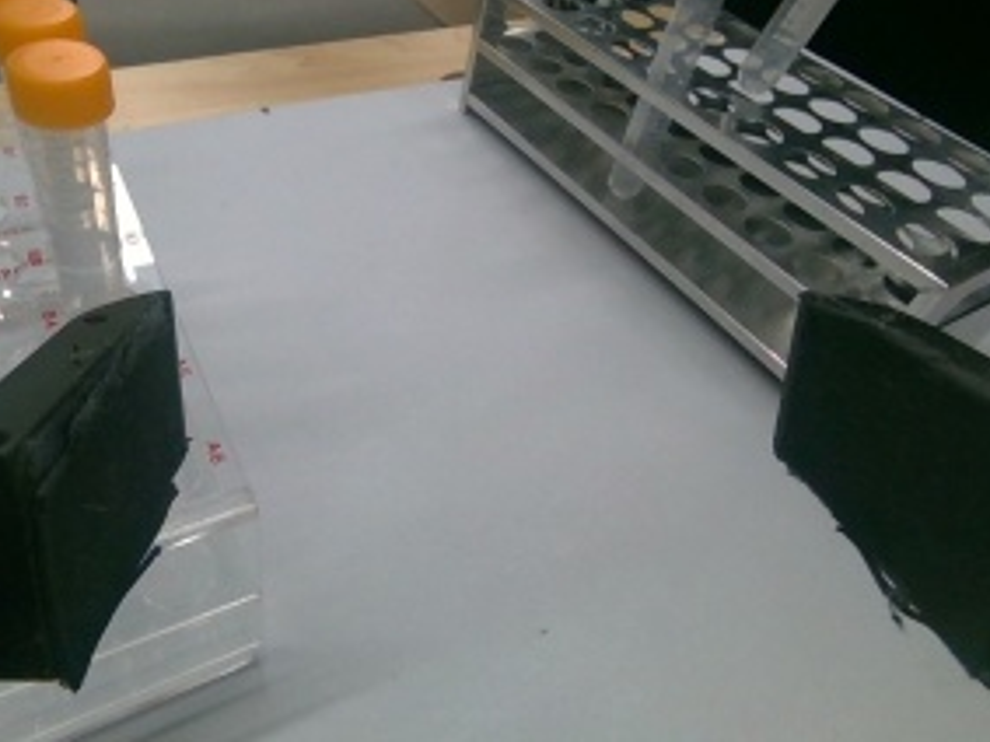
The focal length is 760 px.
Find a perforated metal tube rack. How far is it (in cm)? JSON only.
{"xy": [813, 190], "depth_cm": 25.2}
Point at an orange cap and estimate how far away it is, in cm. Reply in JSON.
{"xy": [61, 82], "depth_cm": 15.5}
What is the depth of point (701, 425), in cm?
27.2
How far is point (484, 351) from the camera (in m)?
0.285
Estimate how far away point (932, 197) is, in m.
0.260
